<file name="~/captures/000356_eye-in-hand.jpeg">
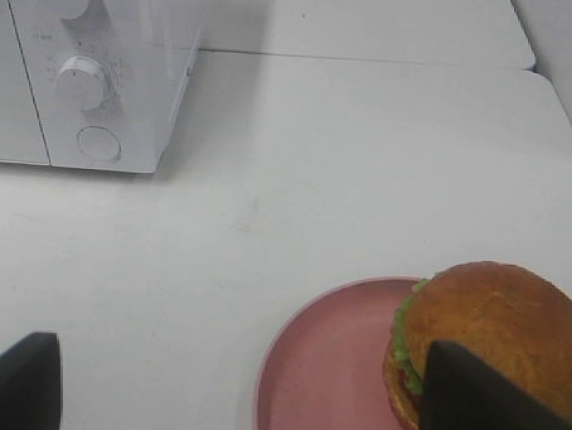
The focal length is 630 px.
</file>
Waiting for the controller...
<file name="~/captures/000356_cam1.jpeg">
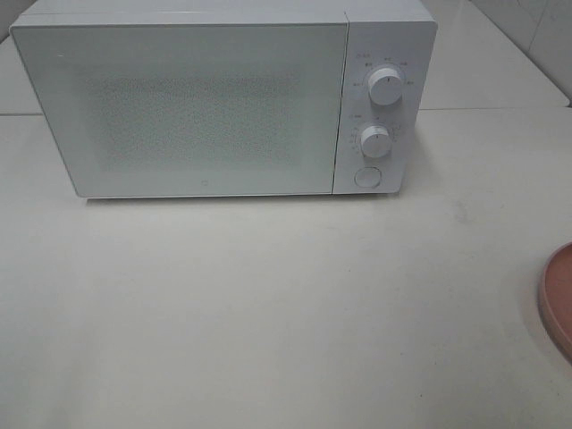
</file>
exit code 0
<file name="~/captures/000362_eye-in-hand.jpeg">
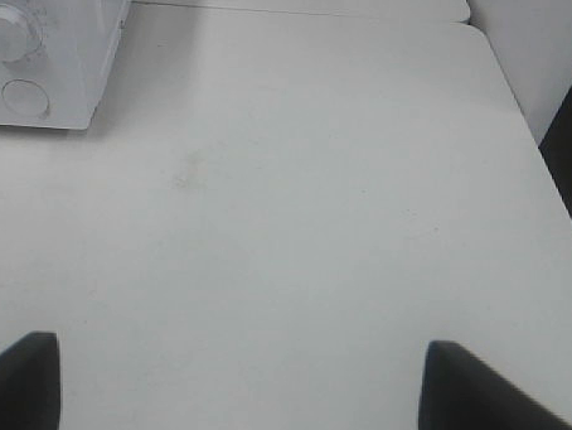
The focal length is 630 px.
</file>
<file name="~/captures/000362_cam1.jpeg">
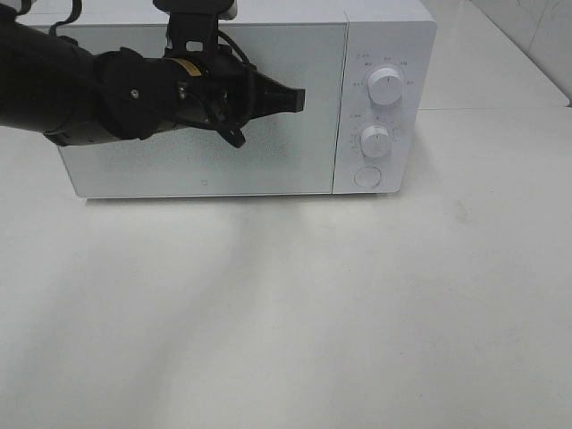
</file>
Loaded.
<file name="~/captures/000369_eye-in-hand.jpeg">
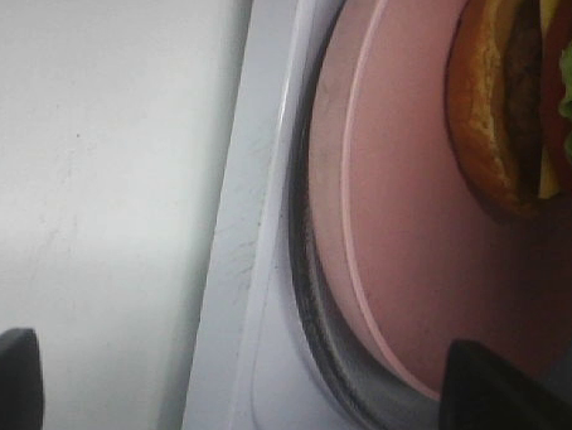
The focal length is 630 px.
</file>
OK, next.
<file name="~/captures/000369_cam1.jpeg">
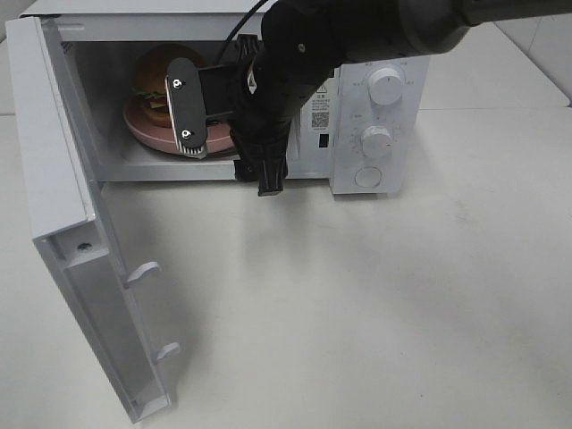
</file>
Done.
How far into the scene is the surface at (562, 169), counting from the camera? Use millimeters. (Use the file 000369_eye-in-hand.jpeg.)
Estimated at 239 millimeters.
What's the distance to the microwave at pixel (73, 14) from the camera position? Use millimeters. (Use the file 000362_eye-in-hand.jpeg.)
I'd estimate 447 millimeters.
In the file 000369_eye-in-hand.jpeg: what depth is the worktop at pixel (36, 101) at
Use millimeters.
Close to 210 millimeters.
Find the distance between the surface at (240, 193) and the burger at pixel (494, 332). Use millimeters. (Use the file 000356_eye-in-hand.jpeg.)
Somewhere around 278 millimeters.
